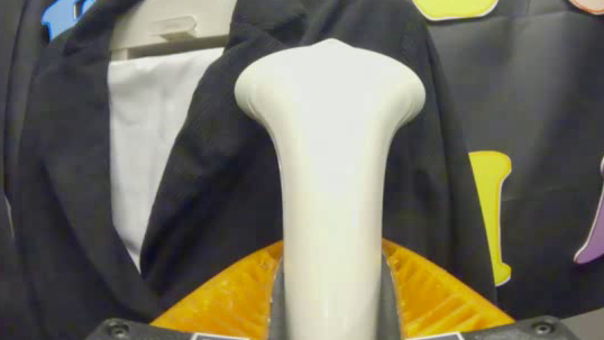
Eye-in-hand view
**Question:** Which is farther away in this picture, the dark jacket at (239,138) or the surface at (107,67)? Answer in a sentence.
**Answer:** Given the dark jacket at (239,138) and the surface at (107,67), the farther one from the lens is the surface at (107,67).

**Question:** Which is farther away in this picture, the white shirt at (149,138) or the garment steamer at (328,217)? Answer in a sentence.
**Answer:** Given the white shirt at (149,138) and the garment steamer at (328,217), the farther one from the lens is the white shirt.

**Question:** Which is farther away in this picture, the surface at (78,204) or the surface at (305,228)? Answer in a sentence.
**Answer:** Given the surface at (78,204) and the surface at (305,228), the farther one from the lens is the surface at (78,204).

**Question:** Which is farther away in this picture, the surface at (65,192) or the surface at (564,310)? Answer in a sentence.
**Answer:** Given the surface at (65,192) and the surface at (564,310), the farther one from the lens is the surface at (564,310).

